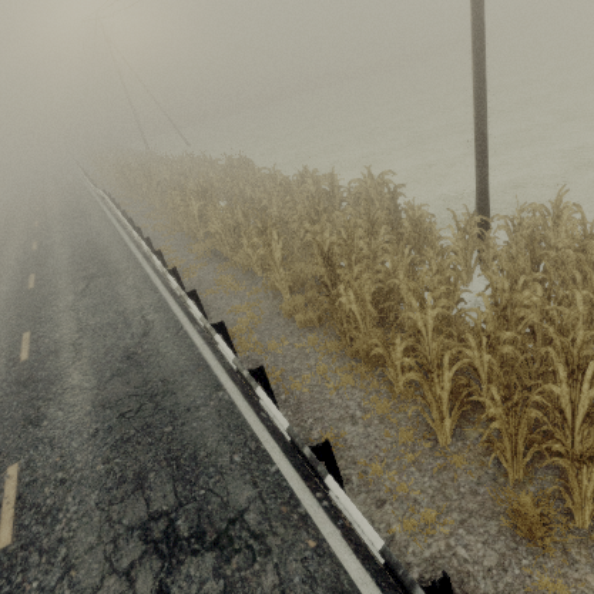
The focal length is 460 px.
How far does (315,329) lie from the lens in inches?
376

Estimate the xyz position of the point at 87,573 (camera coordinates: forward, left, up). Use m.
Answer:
(5.76, 2.50, -3.30)

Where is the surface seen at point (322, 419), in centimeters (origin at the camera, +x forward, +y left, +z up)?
(726, -42, -191)

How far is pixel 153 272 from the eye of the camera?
1473 centimetres

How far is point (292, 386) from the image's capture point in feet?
26.4

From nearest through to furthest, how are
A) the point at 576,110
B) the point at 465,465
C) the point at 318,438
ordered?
1. the point at 465,465
2. the point at 318,438
3. the point at 576,110

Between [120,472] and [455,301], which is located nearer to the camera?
[120,472]

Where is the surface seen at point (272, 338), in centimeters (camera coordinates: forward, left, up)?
(961, 49, -84)

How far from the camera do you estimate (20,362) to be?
11297 mm

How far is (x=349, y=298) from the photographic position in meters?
8.02

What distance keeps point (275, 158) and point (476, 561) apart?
28297 mm

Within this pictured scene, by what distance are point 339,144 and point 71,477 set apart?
25983mm

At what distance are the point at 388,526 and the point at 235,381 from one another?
3985mm

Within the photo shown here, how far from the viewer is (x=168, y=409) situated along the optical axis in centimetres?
820

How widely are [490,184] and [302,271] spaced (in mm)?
8465

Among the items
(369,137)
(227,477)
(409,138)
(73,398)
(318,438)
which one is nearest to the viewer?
(227,477)

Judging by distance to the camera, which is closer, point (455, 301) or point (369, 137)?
point (455, 301)

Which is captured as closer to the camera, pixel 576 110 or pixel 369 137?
pixel 576 110

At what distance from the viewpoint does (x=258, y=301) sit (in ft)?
37.3
